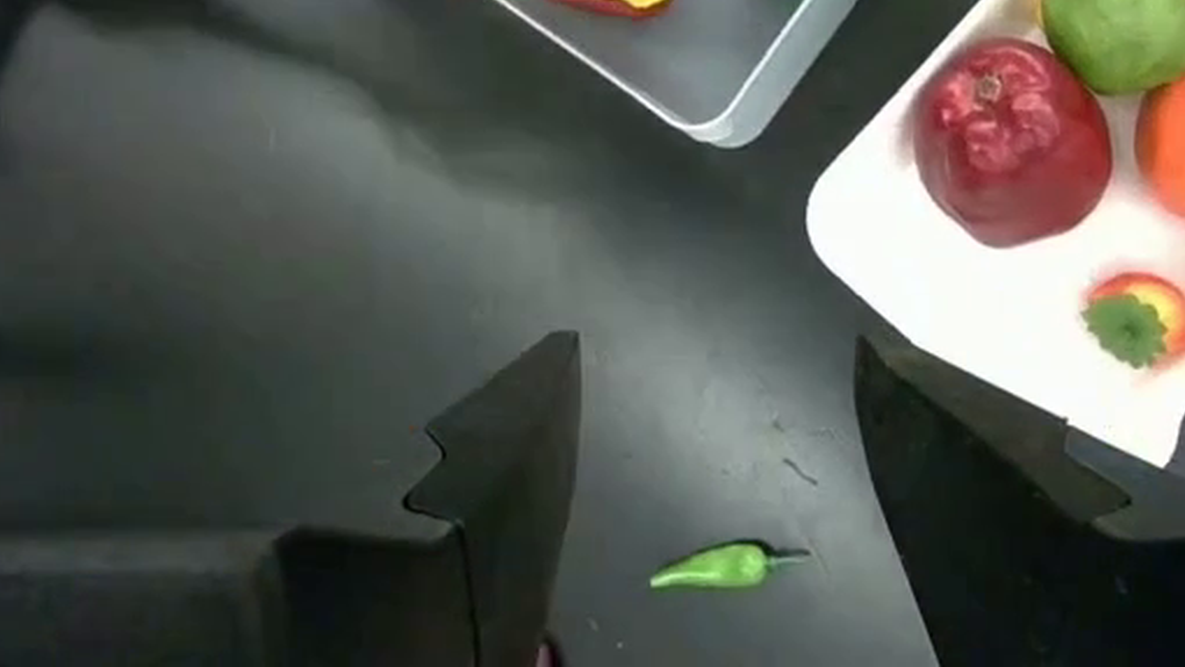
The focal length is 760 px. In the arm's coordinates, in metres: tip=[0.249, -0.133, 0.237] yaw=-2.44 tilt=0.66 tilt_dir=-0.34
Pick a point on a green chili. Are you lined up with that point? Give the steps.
Green chili: at (728, 565)
Where the gripper would land, going straight down: (890, 390)
Offset right in the image ≈ -0.070 m
Offset up in the image ≈ -0.075 m
Image right, in the arm's axes = (cos(yaw), sin(yaw)) = (cos(-2.44), sin(-2.44)) = (-0.764, -0.645)
Image up, in the arm's axes = (-sin(yaw), cos(yaw)) = (0.645, -0.764)
Move = offset right × image right + offset up × image up = -0.070 × (-0.764, -0.645) + (-0.075) × (0.645, -0.764) = (0.005, 0.102) m
Goal = tip + move = (0.249, -0.133) + (0.005, 0.102) = (0.254, -0.031) m
Length of the move = √(0.005² + 0.102²) = 0.102 m
Lined up (within 0.02 m)? 0.102 ≥ 0.02, so no
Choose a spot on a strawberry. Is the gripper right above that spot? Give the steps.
Strawberry: at (1137, 314)
Where the gripper would land, going straight down: (890, 390)
Offset right in the image ≈ 0.091 m
Offset up in the image ≈ 0.026 m
Image right, in the arm's axes = (cos(yaw), sin(yaw)) = (cos(-2.44), sin(-2.44)) = (-0.764, -0.645)
Image up, in the arm's axes = (-sin(yaw), cos(yaw)) = (0.645, -0.764)
Move = offset right × image right + offset up × image up = 0.091 × (-0.764, -0.645) + 0.026 × (0.645, -0.764) = (-0.053, -0.079) m
Goal = tip + move = (0.249, -0.133) + (-0.053, -0.079) = (0.196, -0.212) m
Length of the move = √((-0.053)² + (-0.079)²) = 0.095 m
Lined up (within 0.02 m)? 0.095 ≥ 0.02, so no
